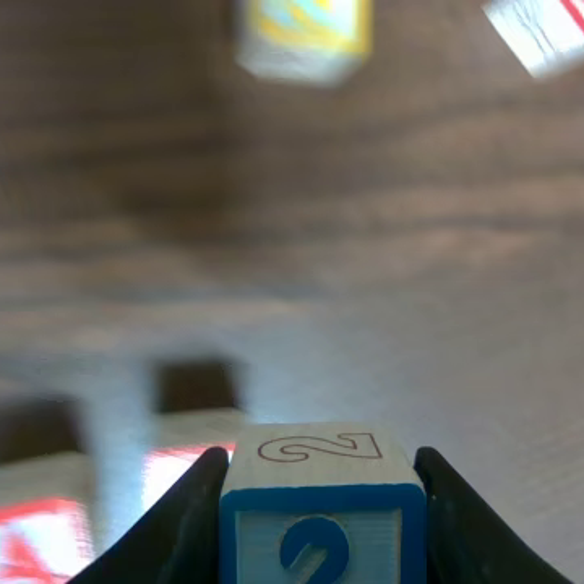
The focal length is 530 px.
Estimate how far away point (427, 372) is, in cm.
19.5
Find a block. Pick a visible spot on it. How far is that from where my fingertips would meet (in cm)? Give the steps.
Where the fingertips would meet: pixel (308, 479), depth ≈ 9.5 cm
Block: pixel (322, 497), depth ≈ 7.3 cm
Forward = object depth − fingertip depth = 7.3 − 9.5 = -2.2 cm
Right of the fingertips ≈ 0.2 cm
Down from the fingertips ≈ -0.5 cm
Straight-line distance = √(forward² + right² + down²) = √((-2.2)² + 0.2² + (-0.5)²) = 2.3 cm
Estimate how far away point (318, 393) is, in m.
0.18
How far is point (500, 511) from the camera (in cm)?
21.0
